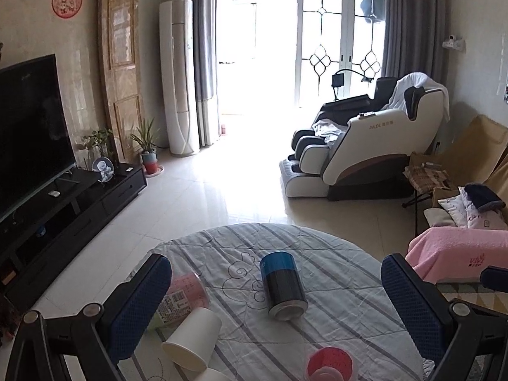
[request] Jaw opening for the blue-and-black can, in cm? No need to be exact. Answer in a sentence.
[reply] I'd estimate 6cm.
[request] Can you tell me whether the blue-and-black can or the pink towel is closer to the camera? Tell me briefly.
[reply] Looks like the blue-and-black can.
